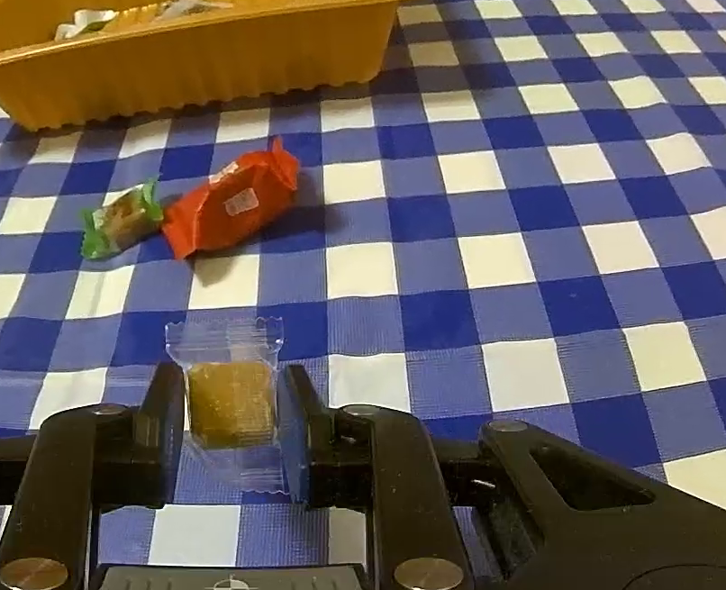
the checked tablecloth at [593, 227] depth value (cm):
28.2
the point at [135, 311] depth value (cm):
26.3
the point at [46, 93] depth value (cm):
33.4
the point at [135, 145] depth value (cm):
34.4
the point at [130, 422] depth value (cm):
9.5
